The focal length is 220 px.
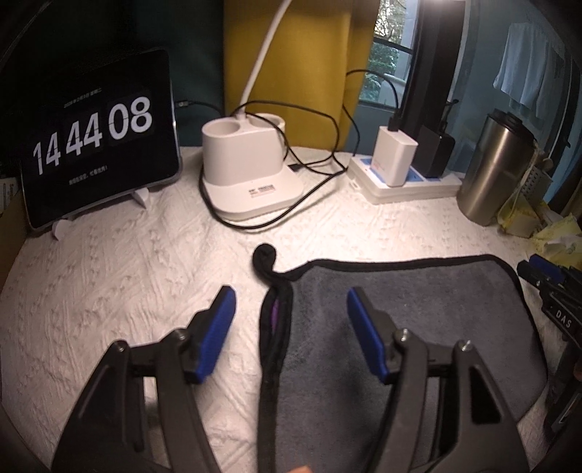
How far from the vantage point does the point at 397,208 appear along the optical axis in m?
0.25

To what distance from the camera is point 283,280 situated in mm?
160

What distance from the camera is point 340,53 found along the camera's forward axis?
0.17m

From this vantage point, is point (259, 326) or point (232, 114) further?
point (232, 114)

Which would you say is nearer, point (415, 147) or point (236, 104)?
point (415, 147)

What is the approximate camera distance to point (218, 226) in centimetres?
20.3

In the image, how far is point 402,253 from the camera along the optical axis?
0.20 m

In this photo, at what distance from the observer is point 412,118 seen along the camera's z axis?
363 mm

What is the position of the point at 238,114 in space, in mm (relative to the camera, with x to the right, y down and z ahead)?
(-56, -131, 213)

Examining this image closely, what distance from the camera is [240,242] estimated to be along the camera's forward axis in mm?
193

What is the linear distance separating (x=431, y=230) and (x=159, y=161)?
12.94 inches

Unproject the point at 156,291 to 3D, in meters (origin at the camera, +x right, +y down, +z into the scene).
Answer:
(-0.105, 0.044, 0.151)

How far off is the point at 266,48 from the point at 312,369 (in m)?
0.27

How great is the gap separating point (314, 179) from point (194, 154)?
17.7 cm

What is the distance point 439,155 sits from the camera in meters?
0.23

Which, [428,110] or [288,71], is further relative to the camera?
[428,110]

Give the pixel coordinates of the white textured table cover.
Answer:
[108, 284]

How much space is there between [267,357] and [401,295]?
11.5 cm
